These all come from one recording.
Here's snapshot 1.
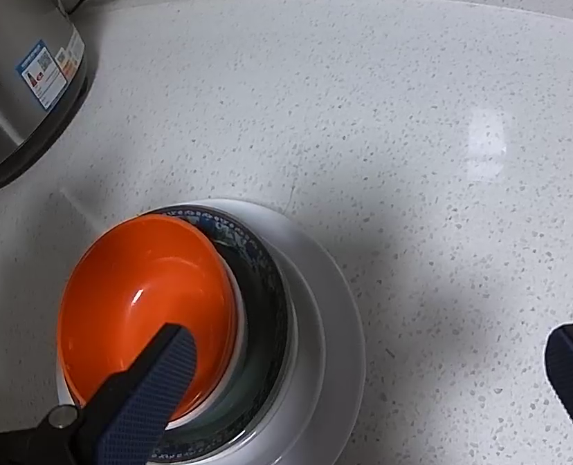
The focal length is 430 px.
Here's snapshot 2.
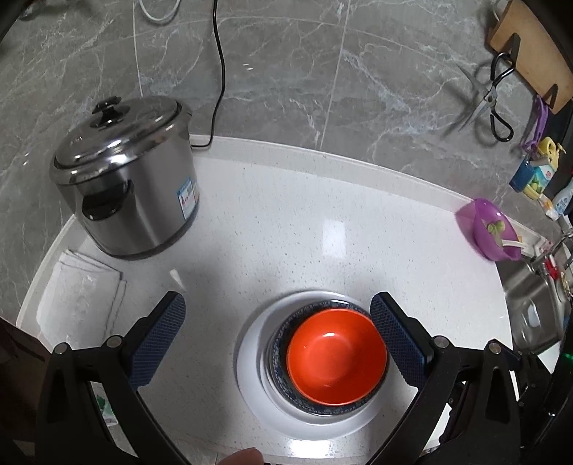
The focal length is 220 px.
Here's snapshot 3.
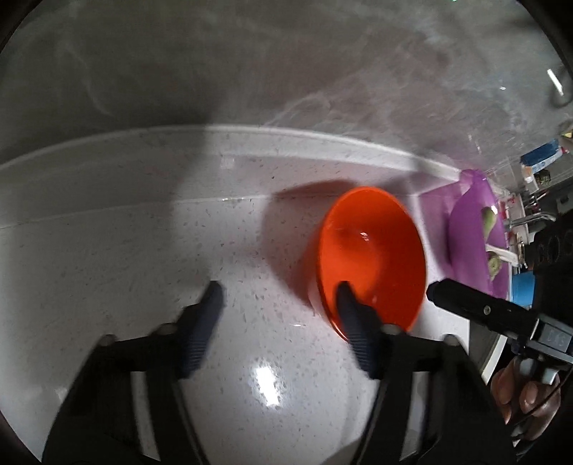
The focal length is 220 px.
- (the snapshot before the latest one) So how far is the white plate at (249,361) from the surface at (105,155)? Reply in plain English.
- The segment joining the white plate at (249,361) and the surface at (105,155) has a length of 31.2 centimeters.
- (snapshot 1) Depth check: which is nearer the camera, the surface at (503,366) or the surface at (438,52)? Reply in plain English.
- Between the surface at (438,52) and the surface at (503,366), the nearer to the camera turns out to be the surface at (503,366).
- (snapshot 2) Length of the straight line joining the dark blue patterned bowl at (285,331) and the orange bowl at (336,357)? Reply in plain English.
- Going straight from the dark blue patterned bowl at (285,331) to the orange bowl at (336,357) covers 7.3 centimeters.
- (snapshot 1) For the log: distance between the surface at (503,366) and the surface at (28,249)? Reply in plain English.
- Taking depth into account, the surface at (503,366) and the surface at (28,249) are 39.5 centimeters apart.
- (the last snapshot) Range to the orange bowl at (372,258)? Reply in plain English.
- In camera coordinates, the orange bowl at (372,258) has a depth of 16.7 centimeters.
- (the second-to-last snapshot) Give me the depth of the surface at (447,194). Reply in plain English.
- From the lens, the surface at (447,194) is about 46.6 centimeters away.
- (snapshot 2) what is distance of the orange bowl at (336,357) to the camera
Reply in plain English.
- The distance from the camera to the orange bowl at (336,357) is 23.3 centimeters.
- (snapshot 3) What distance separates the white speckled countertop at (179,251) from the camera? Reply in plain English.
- The white speckled countertop at (179,251) appears at a camera distance of 11.3 centimeters.
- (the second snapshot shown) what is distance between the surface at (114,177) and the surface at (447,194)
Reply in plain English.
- The estimated distance from the surface at (447,194) to the surface at (114,177) is 67.0 centimeters.
